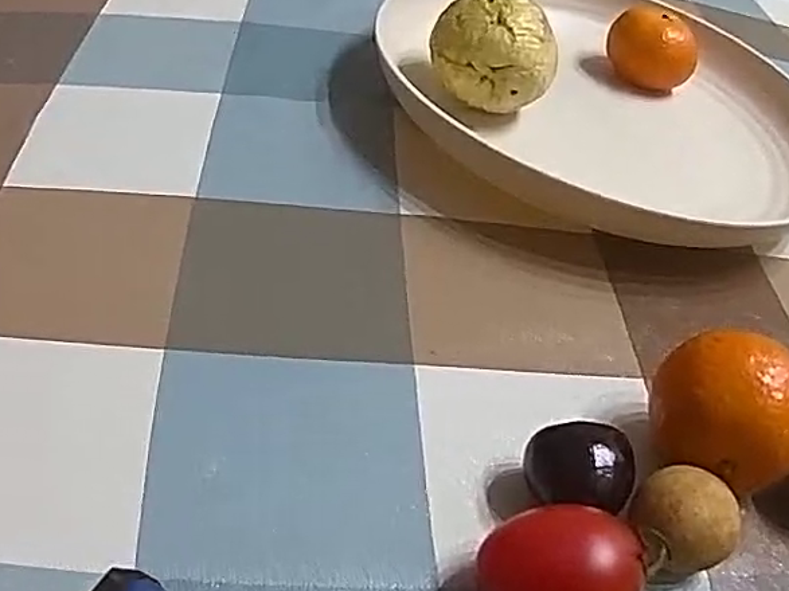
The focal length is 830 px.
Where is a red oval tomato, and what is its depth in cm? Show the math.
Location: (561, 572)
Opposite edges: (473, 573), (645, 573)
Span in pixels = 645 - 473 = 172 px
Physical span: about 4.0 cm
Depth = focal length * physical span / span in pixels = 830 * 4.0 / 172 = 19.3 cm
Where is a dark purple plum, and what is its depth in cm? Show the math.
Location: (581, 465)
Opposite edges: (523, 454), (637, 473)
Span in pixels = sqrt((637 - 523)^2 + (473 - 454)^2) = 116 px
Physical span: about 3.1 cm
Depth = focal length * physical span / span in pixels = 830 * 3.1 / 116 = 22.2 cm
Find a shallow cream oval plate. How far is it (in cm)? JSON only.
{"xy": [753, 196], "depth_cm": 36.7}
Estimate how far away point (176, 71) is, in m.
0.335
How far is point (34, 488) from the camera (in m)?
0.185
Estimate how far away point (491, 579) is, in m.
0.188
